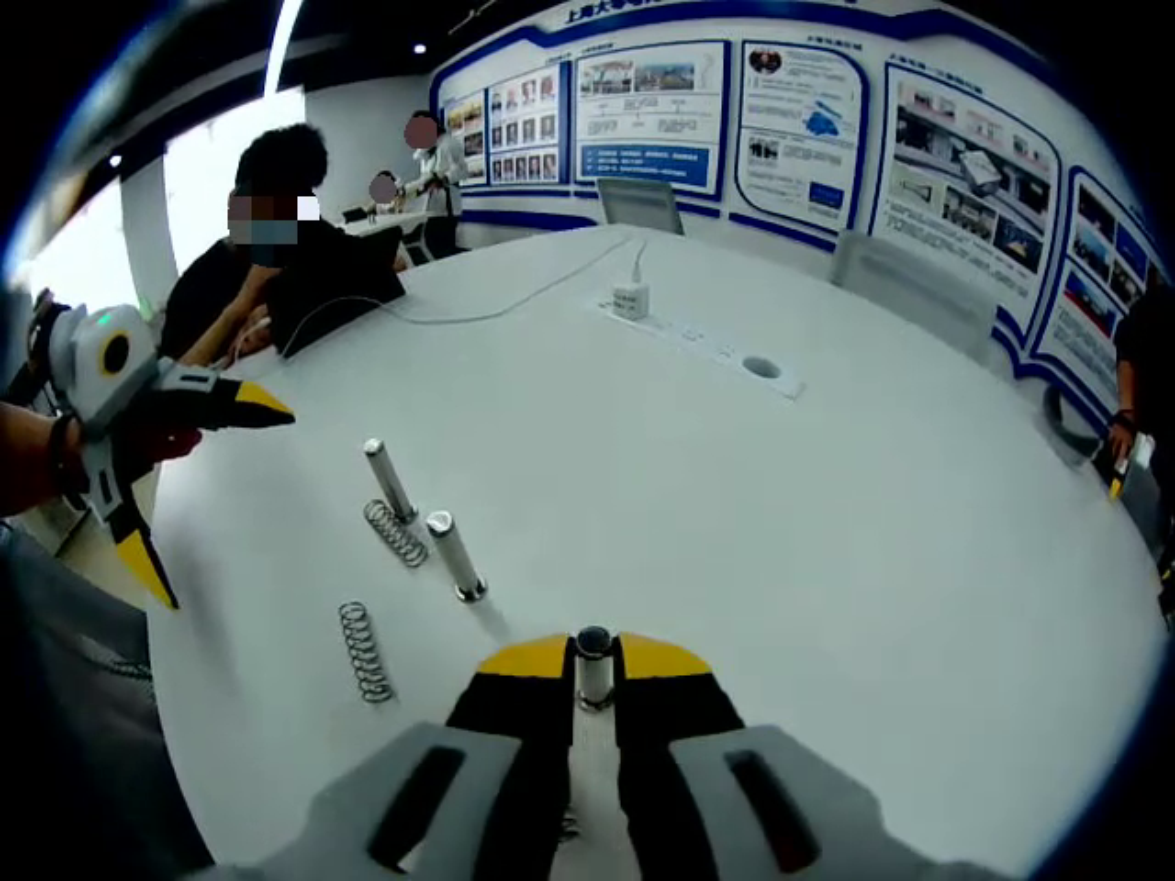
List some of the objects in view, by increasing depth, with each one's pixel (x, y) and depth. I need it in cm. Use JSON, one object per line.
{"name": "metal coil spring", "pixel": [373, 683], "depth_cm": 13.7}
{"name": "metal coil spring", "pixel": [402, 542], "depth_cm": 19.9}
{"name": "white power strip", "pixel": [770, 373], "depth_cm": 35.7}
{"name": "white charger plug", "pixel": [630, 300], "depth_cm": 41.2}
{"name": "black laptop", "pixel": [336, 278], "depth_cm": 42.1}
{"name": "grey chair", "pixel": [637, 202], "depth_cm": 132.3}
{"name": "grey chair", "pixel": [414, 241], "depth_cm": 186.3}

